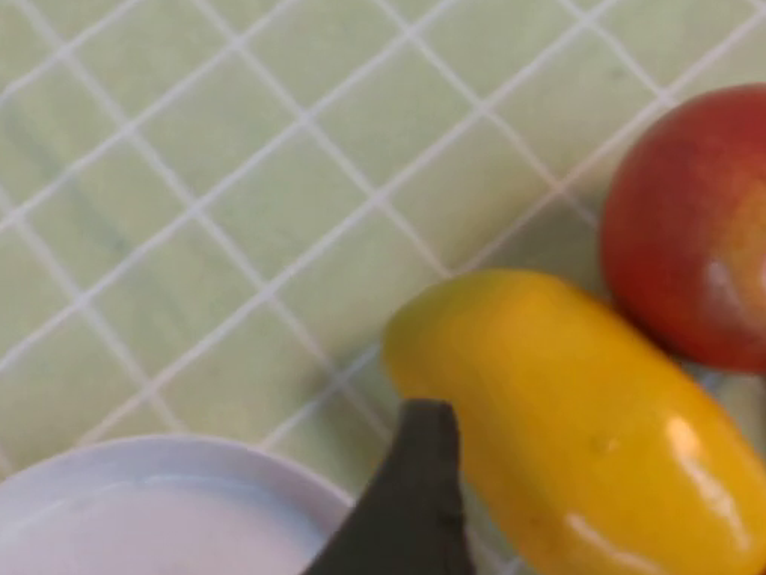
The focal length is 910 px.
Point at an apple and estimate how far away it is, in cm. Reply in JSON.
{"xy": [739, 224], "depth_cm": 23.2}
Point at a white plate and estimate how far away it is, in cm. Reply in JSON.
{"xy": [145, 530], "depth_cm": 28.6}
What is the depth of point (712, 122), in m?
0.24
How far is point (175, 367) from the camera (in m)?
0.30
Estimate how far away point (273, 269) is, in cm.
30.9
